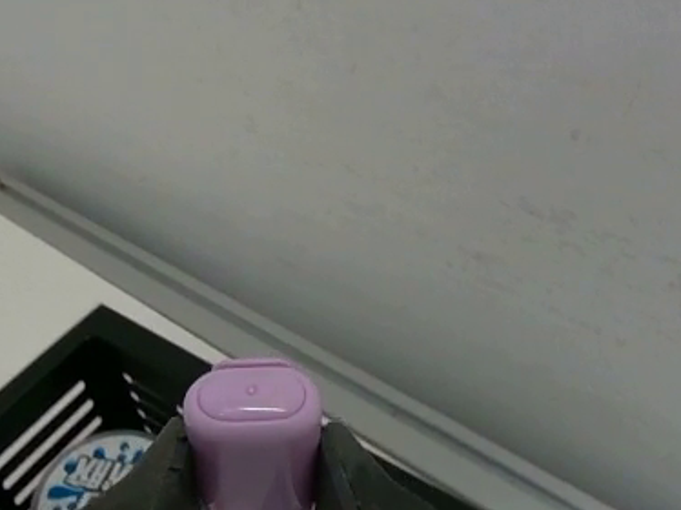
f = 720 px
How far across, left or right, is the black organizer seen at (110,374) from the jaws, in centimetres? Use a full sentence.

The lateral shift required before the jaws line up with the black organizer seen at (110,374) is 6 cm to the left.

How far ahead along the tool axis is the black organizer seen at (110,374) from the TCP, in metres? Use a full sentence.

In the gripper's forward direction, the gap from the tips to the black organizer seen at (110,374) measures 0.10 m.

